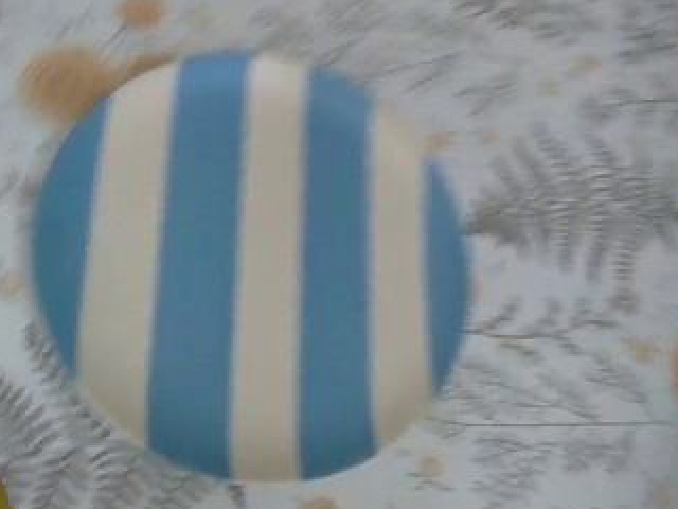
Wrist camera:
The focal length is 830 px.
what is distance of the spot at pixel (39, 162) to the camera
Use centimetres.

About 36.7 centimetres.

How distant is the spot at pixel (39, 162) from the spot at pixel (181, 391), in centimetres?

About 11.7 centimetres.

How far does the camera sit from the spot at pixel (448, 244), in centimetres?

About 41.9 centimetres.

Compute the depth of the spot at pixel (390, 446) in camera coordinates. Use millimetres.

About 382 millimetres.

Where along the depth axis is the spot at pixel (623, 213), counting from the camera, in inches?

About 18.6 inches.

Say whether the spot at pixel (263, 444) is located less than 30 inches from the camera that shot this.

Yep.

